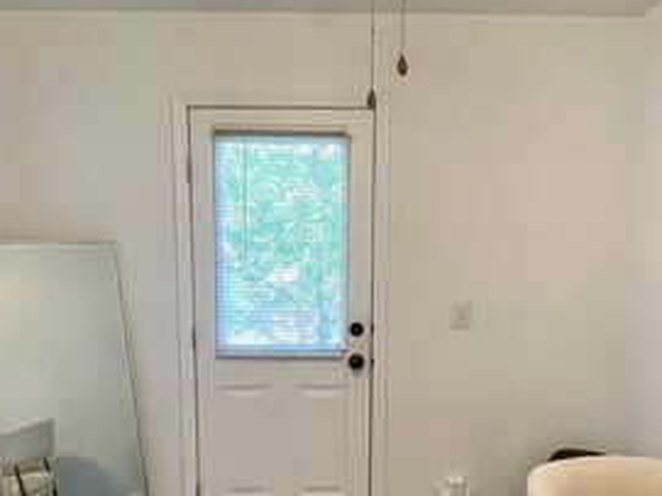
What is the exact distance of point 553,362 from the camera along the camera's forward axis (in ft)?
10.0

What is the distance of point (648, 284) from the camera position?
9.56 ft

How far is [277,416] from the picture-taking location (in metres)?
2.99

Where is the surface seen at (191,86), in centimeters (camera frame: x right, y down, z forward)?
(-60, -67, 296)

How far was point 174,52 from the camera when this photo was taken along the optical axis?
2970mm

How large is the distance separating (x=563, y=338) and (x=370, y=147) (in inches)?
48.3

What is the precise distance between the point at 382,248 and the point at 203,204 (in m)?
0.80

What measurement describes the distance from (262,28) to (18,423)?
1.90 m

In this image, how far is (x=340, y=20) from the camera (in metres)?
3.01

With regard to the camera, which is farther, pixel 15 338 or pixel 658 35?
pixel 658 35

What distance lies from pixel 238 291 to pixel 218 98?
829 millimetres

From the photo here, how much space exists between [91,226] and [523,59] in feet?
6.62

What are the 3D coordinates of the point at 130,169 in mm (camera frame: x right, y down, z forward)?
(-875, -324, 2956)

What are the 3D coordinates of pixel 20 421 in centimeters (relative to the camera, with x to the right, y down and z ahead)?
(-120, 67, 249)

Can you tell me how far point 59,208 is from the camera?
2.93 m

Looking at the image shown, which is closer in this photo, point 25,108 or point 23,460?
point 23,460

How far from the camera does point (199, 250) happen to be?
2950 mm

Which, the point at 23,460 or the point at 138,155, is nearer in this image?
the point at 23,460

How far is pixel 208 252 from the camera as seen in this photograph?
295 centimetres

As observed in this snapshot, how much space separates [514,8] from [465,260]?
106cm

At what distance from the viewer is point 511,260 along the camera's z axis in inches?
120
